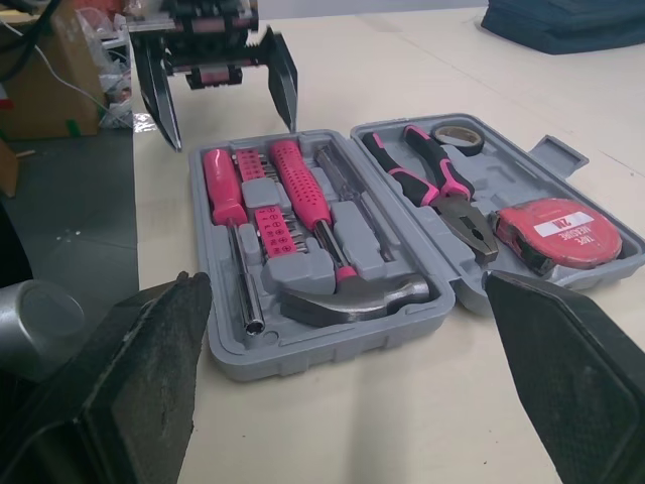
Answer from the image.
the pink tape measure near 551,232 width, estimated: 6.3 cm.
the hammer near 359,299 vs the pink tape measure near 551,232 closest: The hammer.
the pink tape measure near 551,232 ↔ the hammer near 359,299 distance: 12.4 cm.
